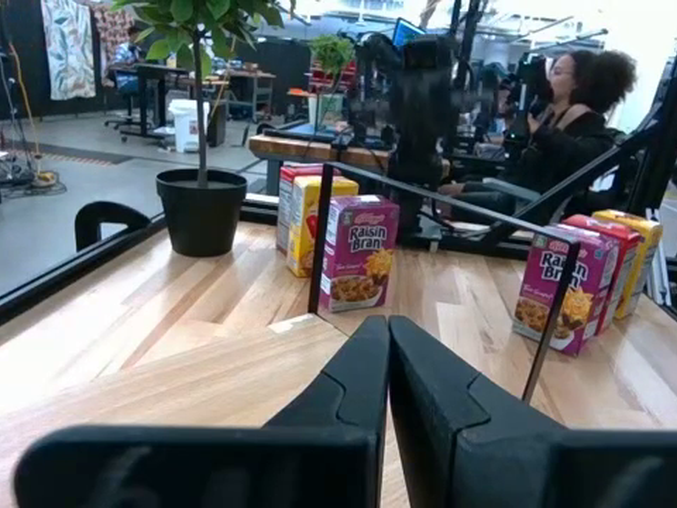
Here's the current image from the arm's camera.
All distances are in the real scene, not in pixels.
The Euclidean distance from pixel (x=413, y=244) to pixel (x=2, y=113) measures 436.6 centimeters.
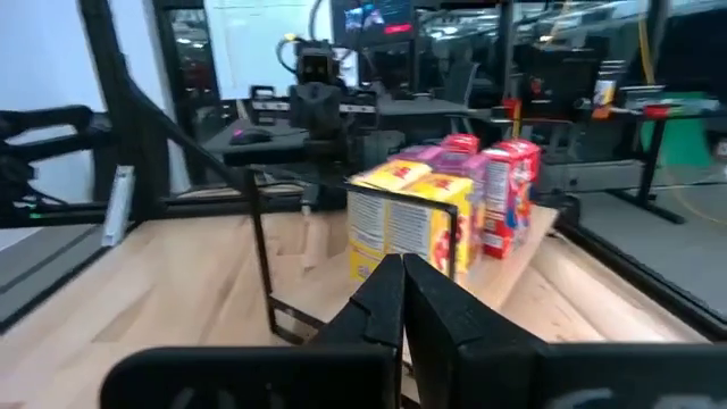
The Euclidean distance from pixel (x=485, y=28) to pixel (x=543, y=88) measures 163.4 centimeters.
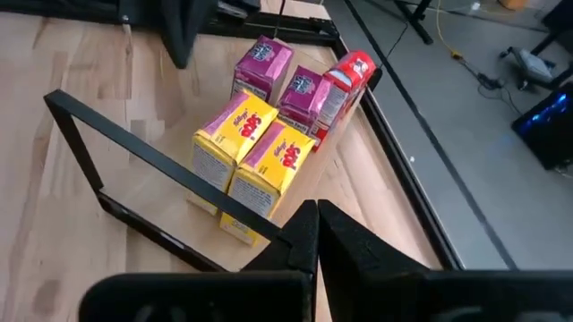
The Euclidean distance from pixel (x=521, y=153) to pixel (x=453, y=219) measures 114.3 centimeters.
